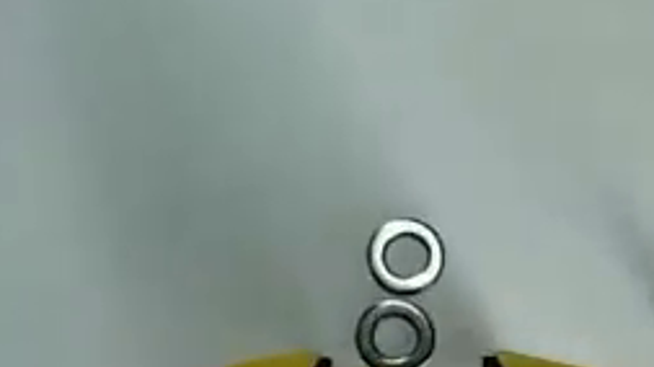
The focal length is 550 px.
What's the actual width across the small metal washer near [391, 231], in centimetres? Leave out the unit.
1.9

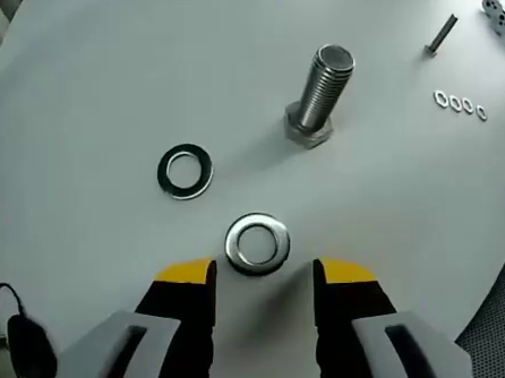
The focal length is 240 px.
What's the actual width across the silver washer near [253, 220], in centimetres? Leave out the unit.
3.7

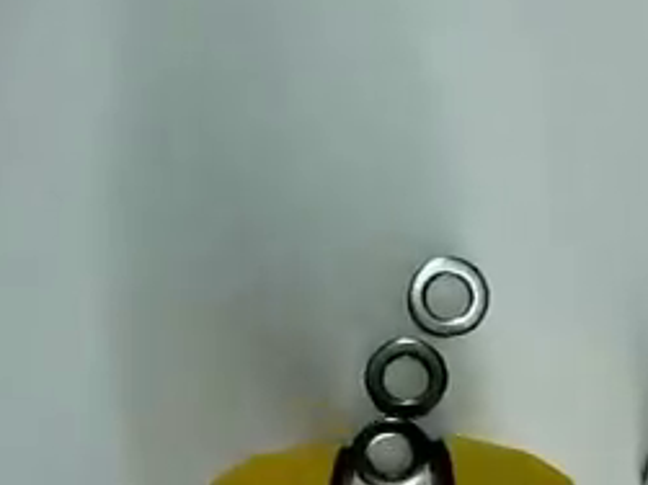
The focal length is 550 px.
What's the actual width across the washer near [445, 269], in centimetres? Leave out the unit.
1.9

